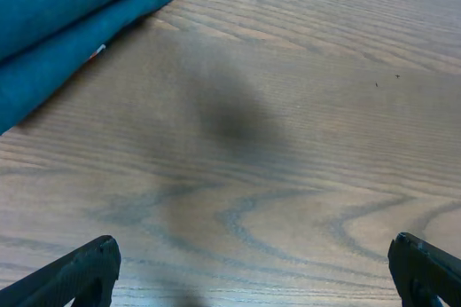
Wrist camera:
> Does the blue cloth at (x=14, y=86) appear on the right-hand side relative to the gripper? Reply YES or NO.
NO
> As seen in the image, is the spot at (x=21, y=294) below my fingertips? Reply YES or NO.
YES
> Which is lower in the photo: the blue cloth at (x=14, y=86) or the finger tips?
the finger tips
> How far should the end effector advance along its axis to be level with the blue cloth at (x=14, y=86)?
0.154 meters
